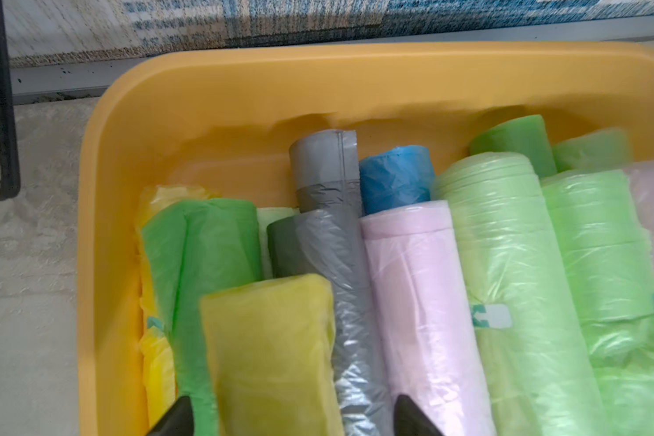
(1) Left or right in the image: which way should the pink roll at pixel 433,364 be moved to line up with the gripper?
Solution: left
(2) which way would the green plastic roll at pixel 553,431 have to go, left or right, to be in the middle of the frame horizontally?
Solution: left
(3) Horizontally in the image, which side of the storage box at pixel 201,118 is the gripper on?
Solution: right
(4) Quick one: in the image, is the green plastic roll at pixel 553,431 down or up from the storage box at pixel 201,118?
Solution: down
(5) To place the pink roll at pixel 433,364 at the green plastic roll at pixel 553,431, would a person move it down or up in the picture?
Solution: down
